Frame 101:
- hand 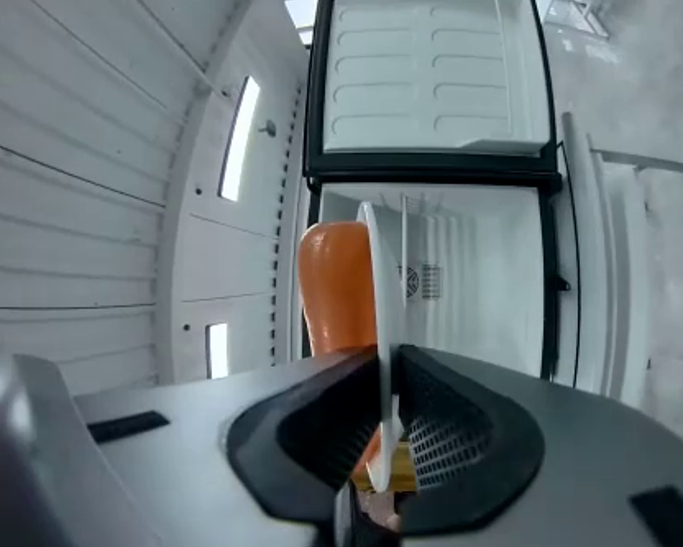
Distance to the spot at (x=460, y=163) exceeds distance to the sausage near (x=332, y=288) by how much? 22.1 cm
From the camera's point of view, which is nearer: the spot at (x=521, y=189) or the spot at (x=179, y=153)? the spot at (x=521, y=189)
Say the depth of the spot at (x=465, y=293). 58.7 cm
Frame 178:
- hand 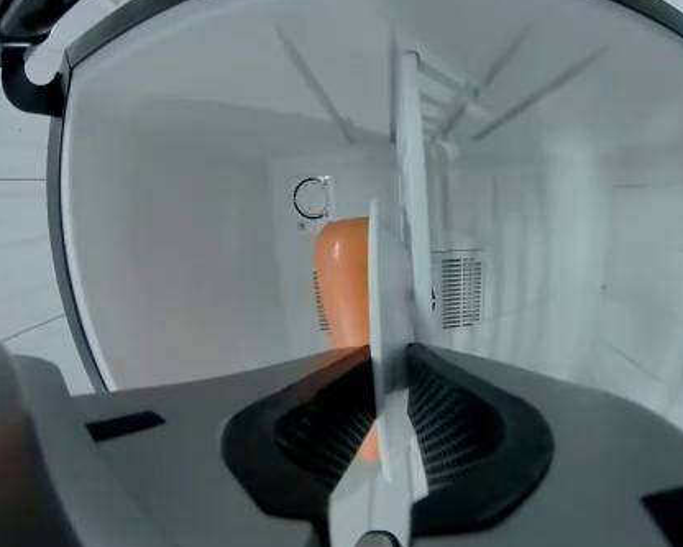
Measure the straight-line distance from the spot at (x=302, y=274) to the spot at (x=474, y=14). 27.5 cm
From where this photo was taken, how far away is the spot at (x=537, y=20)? 4.1 cm
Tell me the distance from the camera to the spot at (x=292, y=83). 10.3 cm
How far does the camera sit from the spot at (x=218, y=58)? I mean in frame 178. 7.8 cm
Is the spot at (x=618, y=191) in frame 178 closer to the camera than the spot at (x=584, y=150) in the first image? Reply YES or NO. YES
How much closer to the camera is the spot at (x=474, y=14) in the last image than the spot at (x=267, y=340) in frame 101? 330.2 cm
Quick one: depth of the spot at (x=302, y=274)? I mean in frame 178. 29.2 cm
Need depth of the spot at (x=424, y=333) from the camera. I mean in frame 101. 60.7 cm
